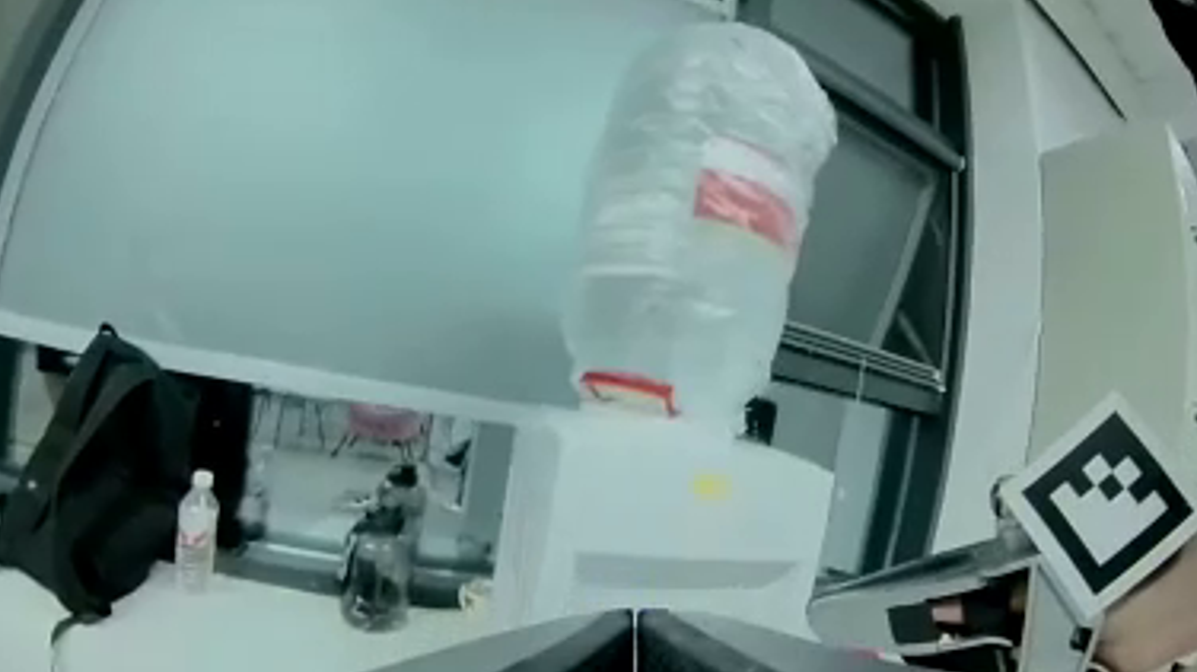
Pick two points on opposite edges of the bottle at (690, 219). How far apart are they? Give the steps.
Actual span ≈ 25.1 cm
Endpoints: (591, 193), (797, 248)
Span in pixels = sqrt((797 - 591)^2 + (248 - 193)^2) = 213 px
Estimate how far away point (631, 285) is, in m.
0.50
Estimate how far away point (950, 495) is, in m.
1.35
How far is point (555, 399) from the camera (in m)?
1.14
